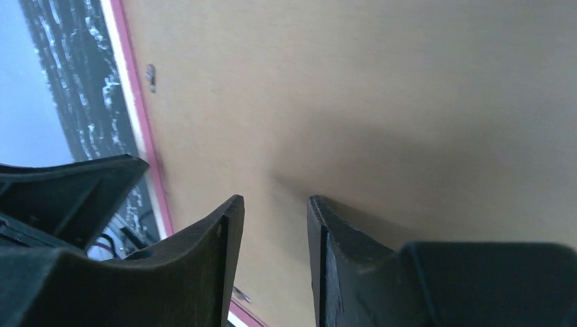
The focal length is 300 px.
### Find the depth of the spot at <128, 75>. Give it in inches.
~9.2 inches

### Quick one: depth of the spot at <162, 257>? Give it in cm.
~7.1 centimetres

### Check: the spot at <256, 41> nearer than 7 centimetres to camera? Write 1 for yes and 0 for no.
0

